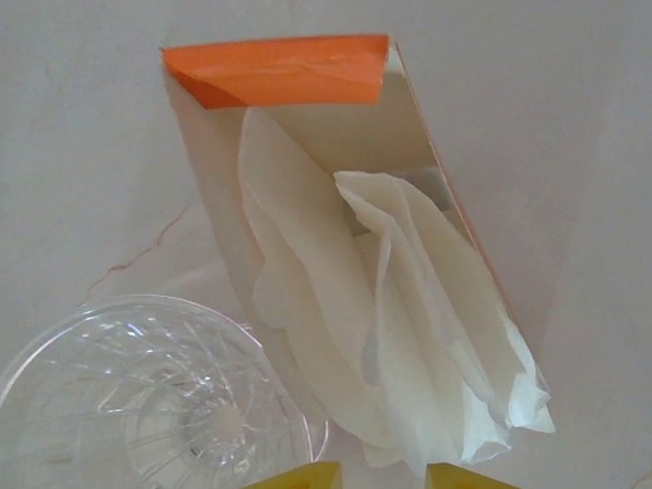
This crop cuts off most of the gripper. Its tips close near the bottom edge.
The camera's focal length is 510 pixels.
(1) Q: lateral offset of the orange-topped white holder at (x=278, y=71) from the end effector's fingertips.
Solution: 0.024 m to the left.
(2) Distance the end effector must still advance to draw even with the orange-topped white holder at (x=278, y=71)?
Solution: Approx. 0.053 m.
(3) Up or down, and how much, to bring the fingers in line with the orange-topped white holder at (x=278, y=71) in the wrist camera picture?
Solution: 0.069 m up.
